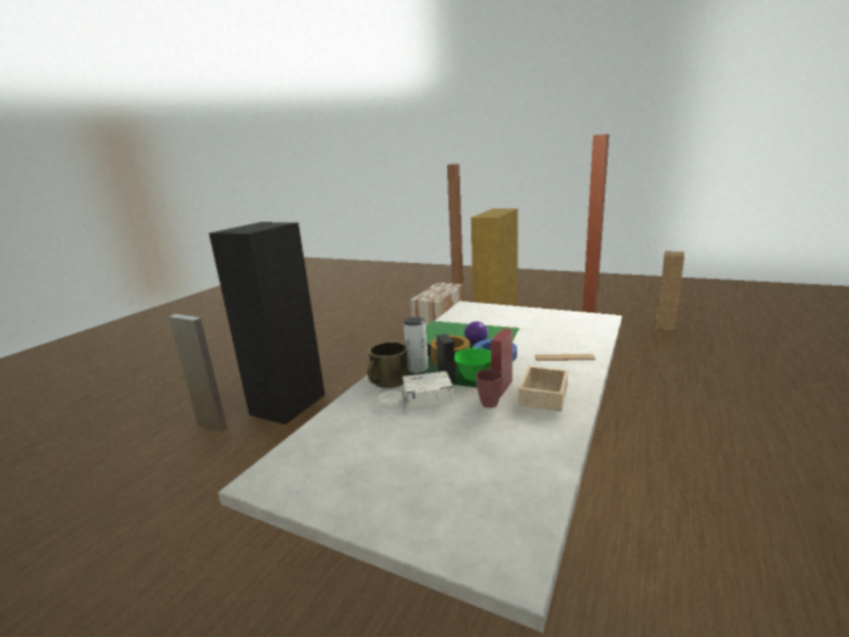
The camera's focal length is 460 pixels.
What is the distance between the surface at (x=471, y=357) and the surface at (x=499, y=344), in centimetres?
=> 17.8 centimetres
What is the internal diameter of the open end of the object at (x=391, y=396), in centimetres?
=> 4.9 centimetres
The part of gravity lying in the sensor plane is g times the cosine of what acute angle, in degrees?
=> 20°
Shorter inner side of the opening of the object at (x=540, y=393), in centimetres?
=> 7.6 centimetres
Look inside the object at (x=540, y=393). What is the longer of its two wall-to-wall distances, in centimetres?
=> 9.9 centimetres
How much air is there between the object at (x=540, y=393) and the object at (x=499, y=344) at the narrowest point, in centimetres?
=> 3.4 centimetres
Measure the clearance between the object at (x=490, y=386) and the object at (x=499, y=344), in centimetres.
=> 1.0 centimetres
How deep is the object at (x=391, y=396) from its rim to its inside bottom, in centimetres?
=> 1.4 centimetres
